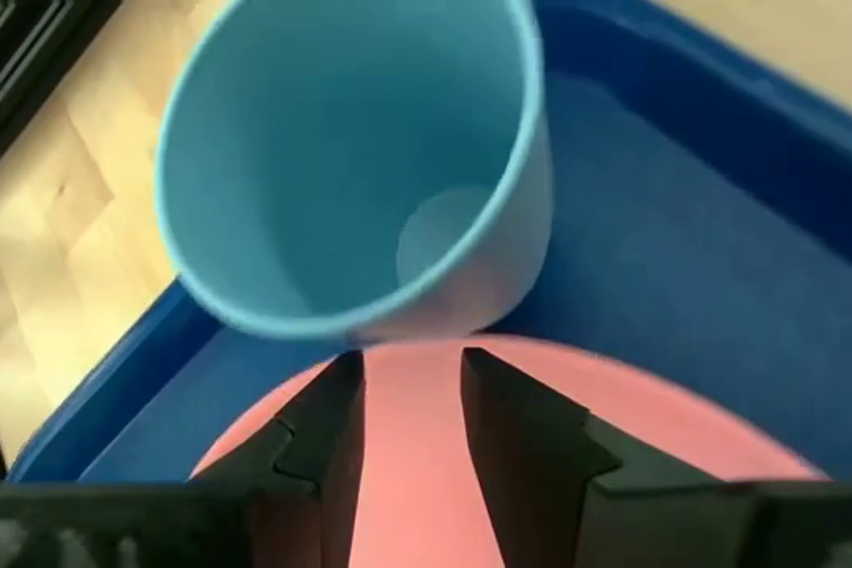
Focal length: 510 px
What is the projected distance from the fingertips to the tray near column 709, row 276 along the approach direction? about 36 millimetres
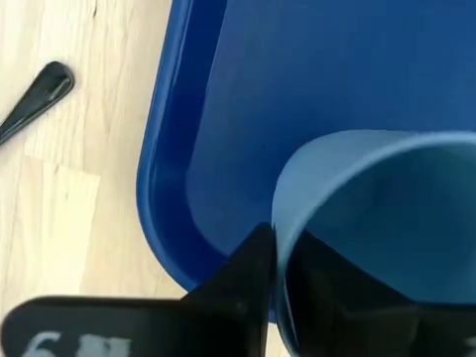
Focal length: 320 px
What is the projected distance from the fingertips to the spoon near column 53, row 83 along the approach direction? about 88 millimetres
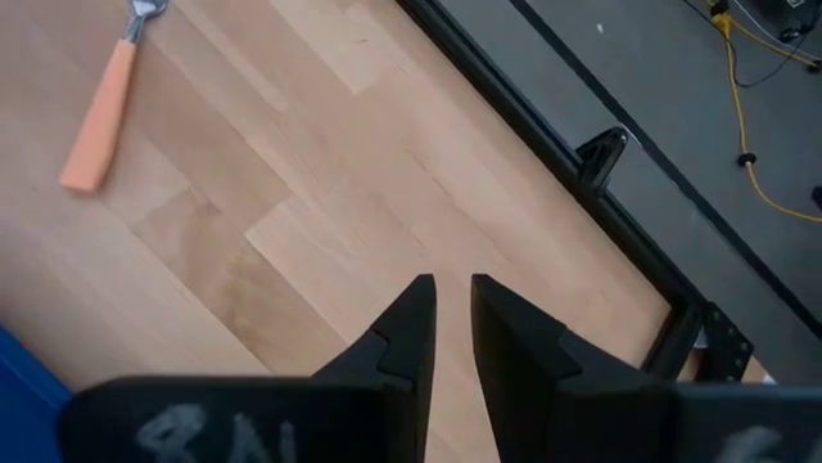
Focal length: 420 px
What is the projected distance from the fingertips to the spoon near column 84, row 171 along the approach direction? about 151 millimetres
